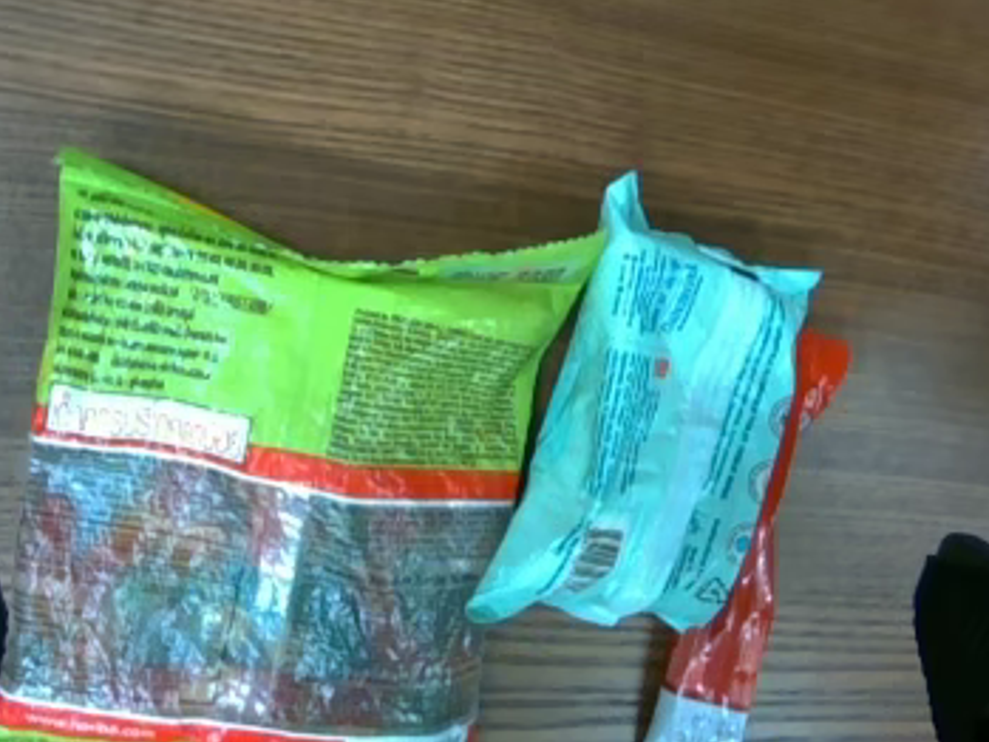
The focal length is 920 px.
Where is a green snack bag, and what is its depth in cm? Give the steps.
Location: (281, 397)
Opposite edges: (32, 460), (503, 527)
Span in pixels = sqrt((503 - 32)^2 + (527 - 460)^2) = 476 px
True span ≈ 12.2 cm
Depth = focal length * true span / span in pixels = 920 * 12.2 / 476 = 23.6 cm
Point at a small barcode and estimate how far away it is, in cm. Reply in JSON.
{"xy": [605, 542], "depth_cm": 24.6}
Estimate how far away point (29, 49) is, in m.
0.237
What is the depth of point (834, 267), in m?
0.305
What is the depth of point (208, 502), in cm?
23.1
